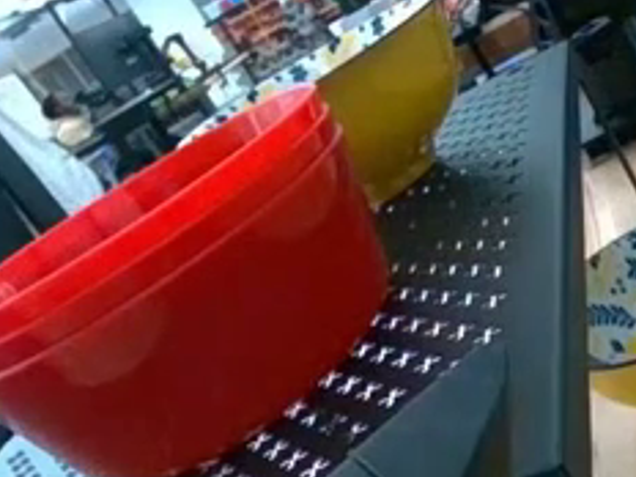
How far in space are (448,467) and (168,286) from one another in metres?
0.133

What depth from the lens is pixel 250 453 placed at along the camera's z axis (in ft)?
0.647

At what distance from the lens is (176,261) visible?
7.80 inches

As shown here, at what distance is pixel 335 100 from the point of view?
324 mm

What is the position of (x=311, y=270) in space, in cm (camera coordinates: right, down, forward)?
(-0.1, 0.7, 21.6)

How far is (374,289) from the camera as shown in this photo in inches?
9.23

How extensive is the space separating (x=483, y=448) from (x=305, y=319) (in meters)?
0.136

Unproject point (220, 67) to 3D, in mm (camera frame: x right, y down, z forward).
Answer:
(-394, -742, 4056)

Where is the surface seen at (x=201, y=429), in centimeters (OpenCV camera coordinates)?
(-2.4, 4.2, 20.6)

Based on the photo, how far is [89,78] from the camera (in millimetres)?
4254

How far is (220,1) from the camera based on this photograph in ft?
14.940

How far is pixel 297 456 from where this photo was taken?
0.181m

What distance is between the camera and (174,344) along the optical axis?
20.2 centimetres

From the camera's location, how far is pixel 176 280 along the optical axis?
19.9 cm
